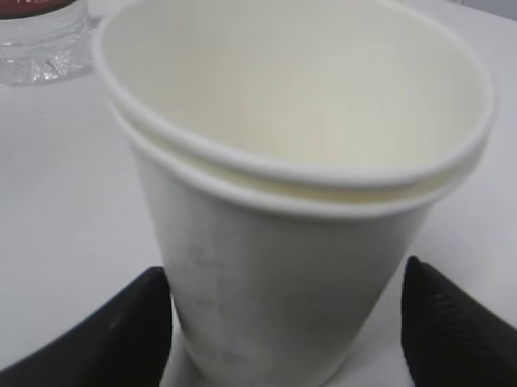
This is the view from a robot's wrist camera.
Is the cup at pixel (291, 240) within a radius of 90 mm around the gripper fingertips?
yes
